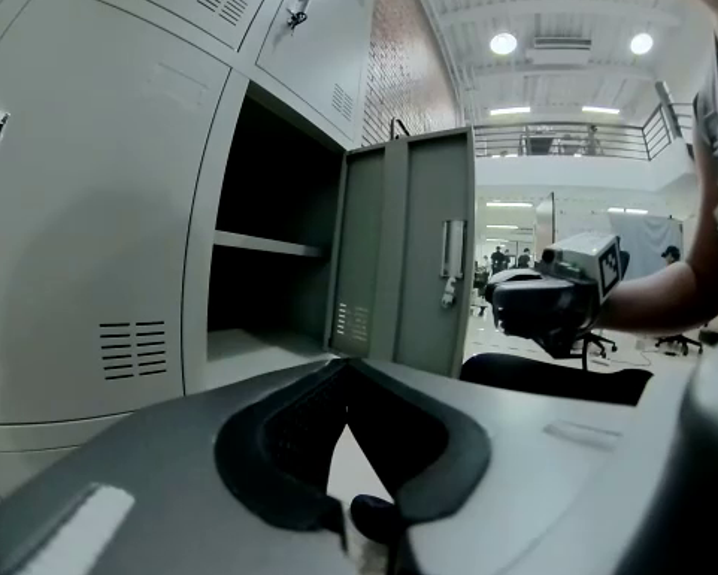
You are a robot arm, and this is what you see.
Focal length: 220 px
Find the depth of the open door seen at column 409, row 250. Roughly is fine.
approximately 15 in

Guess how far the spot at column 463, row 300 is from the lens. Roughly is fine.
approximately 13 in

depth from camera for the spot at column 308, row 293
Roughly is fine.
approximately 21 in

